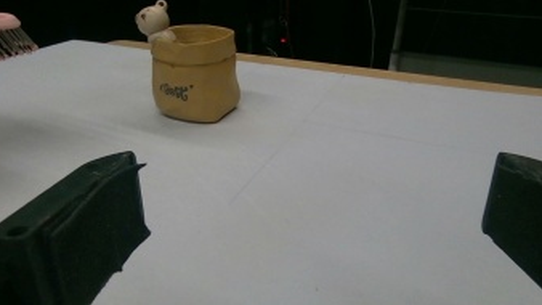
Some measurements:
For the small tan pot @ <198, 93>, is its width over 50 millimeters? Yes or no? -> Yes
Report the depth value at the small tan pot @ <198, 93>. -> 316 millimeters
